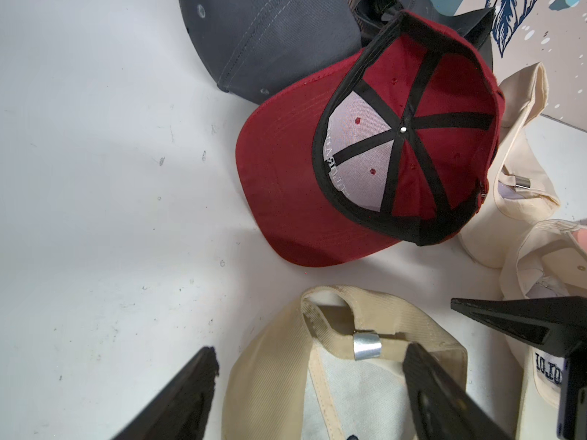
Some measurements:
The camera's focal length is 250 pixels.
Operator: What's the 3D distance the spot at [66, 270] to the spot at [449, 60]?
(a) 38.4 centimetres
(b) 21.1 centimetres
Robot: a
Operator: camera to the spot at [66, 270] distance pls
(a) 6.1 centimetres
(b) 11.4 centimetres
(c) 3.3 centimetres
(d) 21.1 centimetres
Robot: d
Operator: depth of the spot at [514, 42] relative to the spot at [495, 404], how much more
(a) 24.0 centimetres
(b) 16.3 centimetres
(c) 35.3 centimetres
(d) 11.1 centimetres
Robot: b
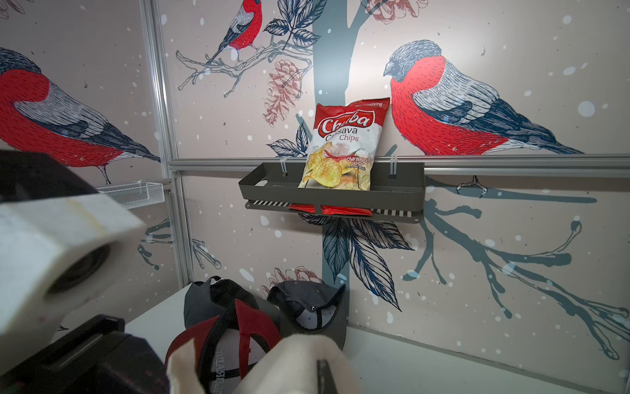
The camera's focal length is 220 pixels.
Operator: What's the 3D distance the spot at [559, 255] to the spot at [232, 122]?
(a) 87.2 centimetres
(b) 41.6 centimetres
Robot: a
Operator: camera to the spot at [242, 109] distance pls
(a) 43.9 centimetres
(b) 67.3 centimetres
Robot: b
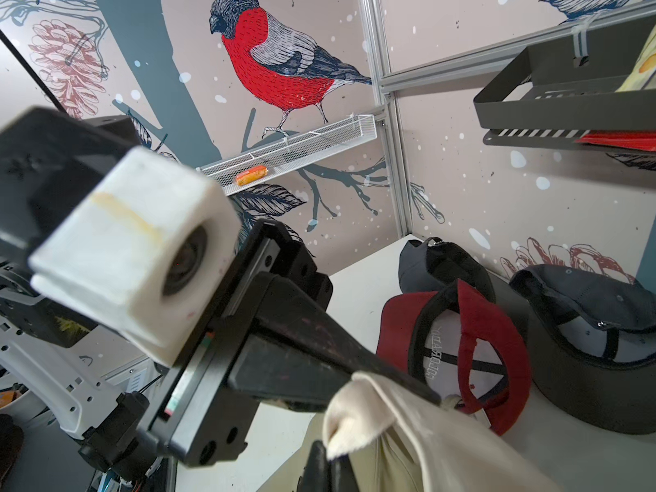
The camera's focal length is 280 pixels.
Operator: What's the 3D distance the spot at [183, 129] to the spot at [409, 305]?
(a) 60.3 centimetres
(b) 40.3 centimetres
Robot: a
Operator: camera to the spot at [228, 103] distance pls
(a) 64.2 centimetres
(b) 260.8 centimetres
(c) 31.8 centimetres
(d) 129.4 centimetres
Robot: a
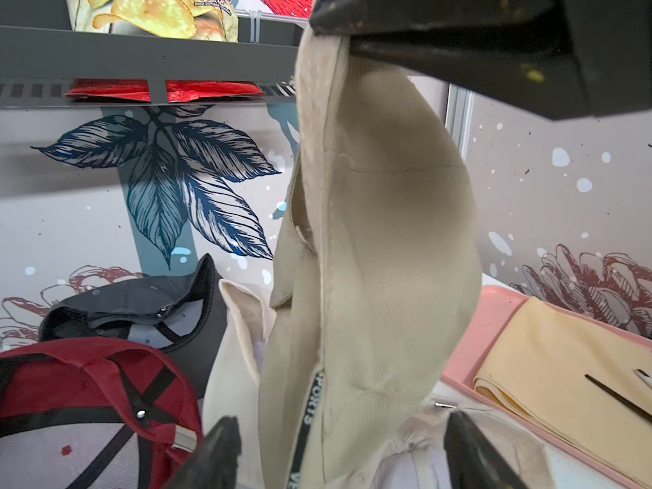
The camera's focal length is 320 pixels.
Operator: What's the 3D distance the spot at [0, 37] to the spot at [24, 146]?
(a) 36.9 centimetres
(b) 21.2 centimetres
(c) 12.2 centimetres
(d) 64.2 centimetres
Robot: b
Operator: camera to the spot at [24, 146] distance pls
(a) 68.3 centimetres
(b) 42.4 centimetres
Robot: b
